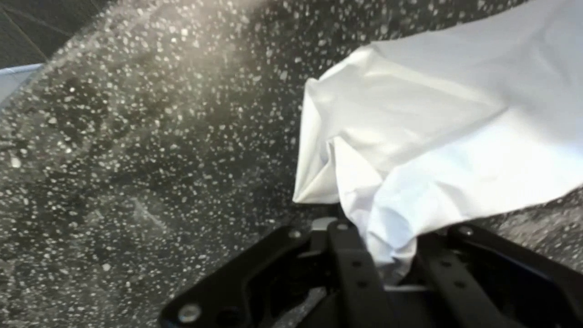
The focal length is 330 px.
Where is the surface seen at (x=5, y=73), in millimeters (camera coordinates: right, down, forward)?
(-659, -213, 768)

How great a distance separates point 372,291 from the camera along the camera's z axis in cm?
8.3

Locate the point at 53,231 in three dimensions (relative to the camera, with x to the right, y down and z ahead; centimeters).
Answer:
(-13.3, 3.6, 18.6)

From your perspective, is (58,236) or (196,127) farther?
(58,236)

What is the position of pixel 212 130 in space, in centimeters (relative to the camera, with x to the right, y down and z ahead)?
(-3.9, -1.7, 16.0)

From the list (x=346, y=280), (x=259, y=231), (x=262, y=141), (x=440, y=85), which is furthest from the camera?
(x=259, y=231)

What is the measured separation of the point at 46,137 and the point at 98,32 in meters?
0.061

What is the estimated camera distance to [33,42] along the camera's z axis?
3.170 feet

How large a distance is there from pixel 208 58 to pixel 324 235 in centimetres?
9.1

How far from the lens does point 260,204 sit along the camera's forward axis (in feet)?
0.573

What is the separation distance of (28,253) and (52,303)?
38 millimetres

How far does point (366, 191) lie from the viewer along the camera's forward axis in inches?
5.16

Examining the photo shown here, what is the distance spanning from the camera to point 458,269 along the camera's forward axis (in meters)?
0.093

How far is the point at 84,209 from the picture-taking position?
180mm

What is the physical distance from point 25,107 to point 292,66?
0.128m

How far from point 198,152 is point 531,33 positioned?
0.152 m

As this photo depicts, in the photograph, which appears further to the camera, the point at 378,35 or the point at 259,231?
the point at 259,231

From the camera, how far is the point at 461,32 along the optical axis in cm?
13.8

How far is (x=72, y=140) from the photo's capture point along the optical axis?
164 mm

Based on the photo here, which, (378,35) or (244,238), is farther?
(244,238)

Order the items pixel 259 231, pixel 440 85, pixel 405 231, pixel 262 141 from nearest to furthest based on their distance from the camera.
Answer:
pixel 405 231
pixel 440 85
pixel 262 141
pixel 259 231

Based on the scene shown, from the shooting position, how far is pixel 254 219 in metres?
0.179

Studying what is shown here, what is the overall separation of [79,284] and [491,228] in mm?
236
